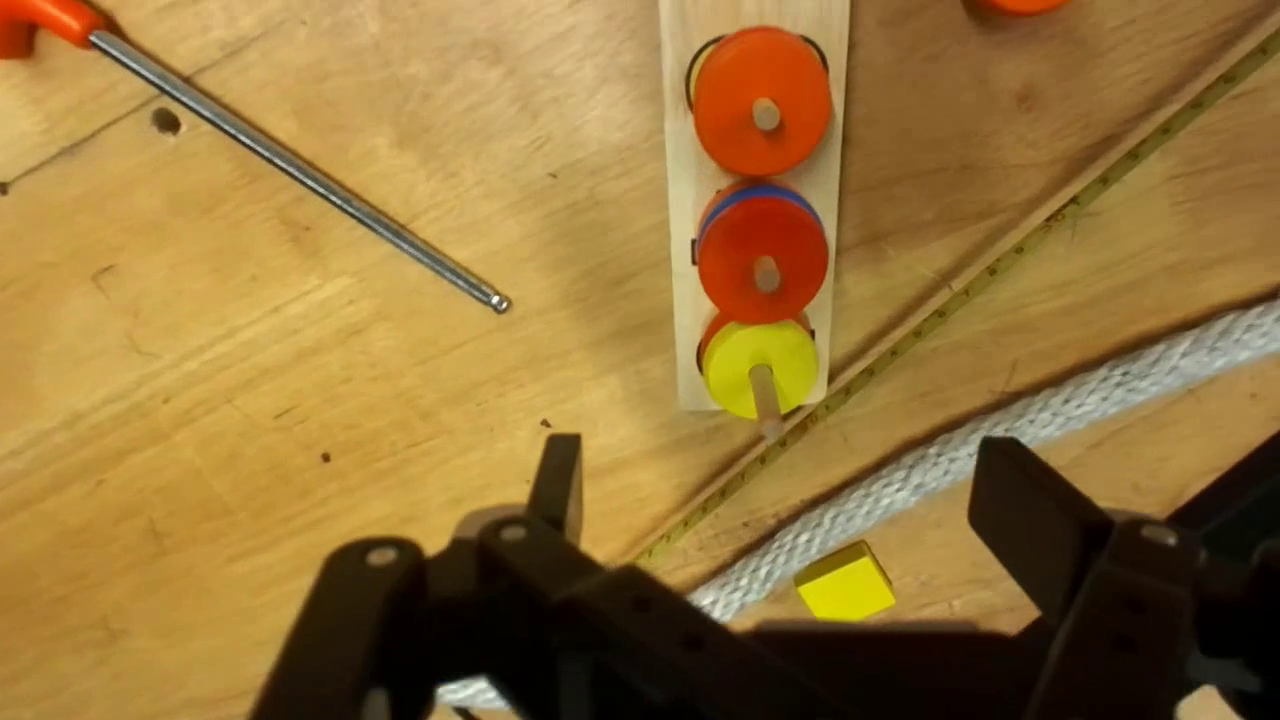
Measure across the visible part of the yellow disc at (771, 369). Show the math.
True span ≈ 3.6 cm
Edges: (701, 371), (818, 369)
Span in pixels = √((818 − 701)² + (371 − 369)²) = 117 px
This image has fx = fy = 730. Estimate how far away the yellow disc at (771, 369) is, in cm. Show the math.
Depth = focal length × true span / span in pixels = 730 × 3.6 / 117 = 22.5 cm
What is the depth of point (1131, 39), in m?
0.224
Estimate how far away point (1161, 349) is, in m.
0.254
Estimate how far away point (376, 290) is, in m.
0.269
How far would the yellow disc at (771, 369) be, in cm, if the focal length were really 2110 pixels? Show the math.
Depth = focal length × true span / span in pixels = 2110 × 3.6 / 117 = 64.9 cm
